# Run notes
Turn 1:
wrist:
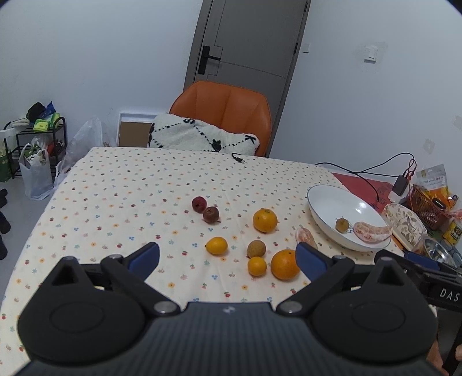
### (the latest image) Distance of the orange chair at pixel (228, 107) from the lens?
99.3 centimetres.

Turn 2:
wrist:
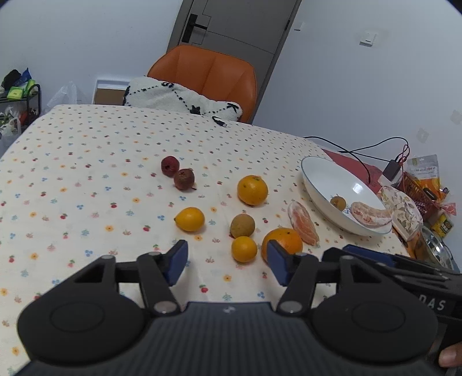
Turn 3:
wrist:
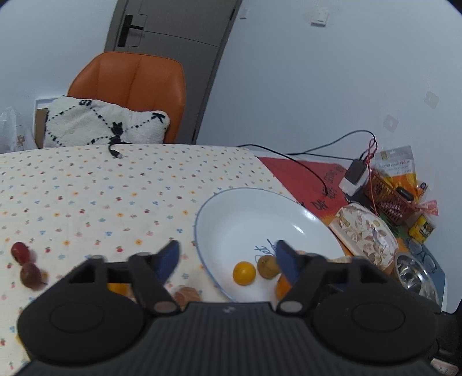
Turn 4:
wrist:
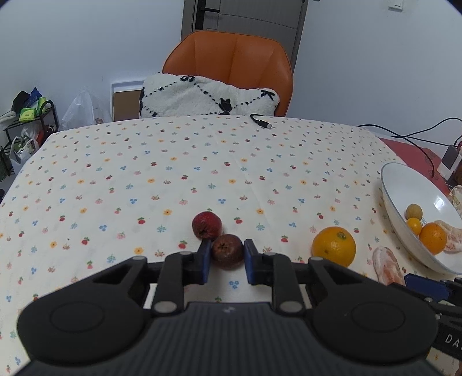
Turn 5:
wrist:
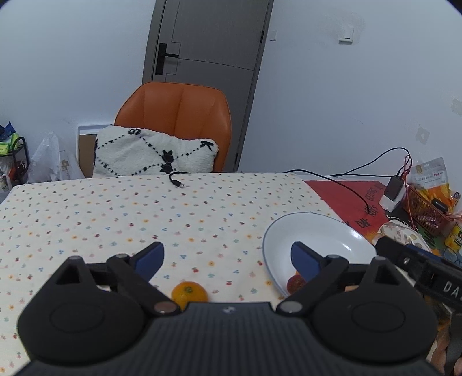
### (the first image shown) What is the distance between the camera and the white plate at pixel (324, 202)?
44.9 centimetres.

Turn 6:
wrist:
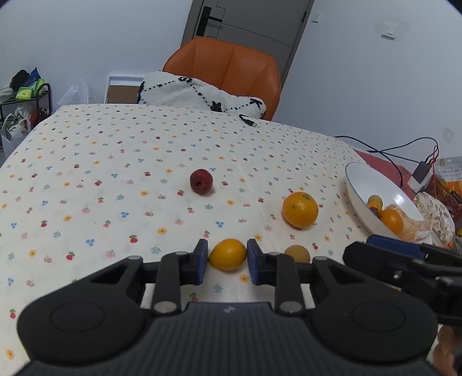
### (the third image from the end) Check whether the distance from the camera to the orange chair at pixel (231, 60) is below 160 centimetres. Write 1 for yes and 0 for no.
1

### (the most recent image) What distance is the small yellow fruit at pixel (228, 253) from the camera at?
15.6 centimetres.

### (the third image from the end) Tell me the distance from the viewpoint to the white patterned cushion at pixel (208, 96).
66.4 centimetres.

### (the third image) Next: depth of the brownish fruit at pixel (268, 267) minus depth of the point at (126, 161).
-12.0 centimetres.

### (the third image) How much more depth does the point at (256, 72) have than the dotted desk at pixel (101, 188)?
91.5 centimetres.

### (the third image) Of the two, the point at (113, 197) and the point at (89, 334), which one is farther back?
The point at (113, 197).

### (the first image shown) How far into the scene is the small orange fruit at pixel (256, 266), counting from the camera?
26.3 centimetres.

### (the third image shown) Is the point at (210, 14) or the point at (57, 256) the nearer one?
The point at (57, 256).

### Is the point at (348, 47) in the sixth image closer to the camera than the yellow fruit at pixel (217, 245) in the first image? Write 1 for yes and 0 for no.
0

